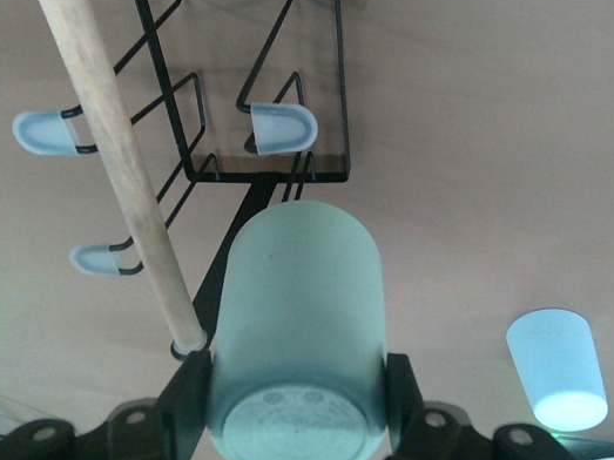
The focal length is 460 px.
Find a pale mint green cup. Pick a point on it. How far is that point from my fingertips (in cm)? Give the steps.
Where the fingertips would meet: pixel (301, 374), depth ≈ 16.4 cm
Pale mint green cup: pixel (296, 418), depth ≈ 13.5 cm
Forward = object depth − fingertip depth = 13.5 − 16.4 = -2.9 cm
Right of the fingertips ≈ 0.0 cm
Down from the fingertips ≈ 0.3 cm
Straight-line distance = √(forward² + right² + down²) = √((-2.9)² + 0.0² + 0.3²) = 2.9 cm
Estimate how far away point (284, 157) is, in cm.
35.6
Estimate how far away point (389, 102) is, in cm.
31.9
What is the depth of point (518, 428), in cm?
10.5
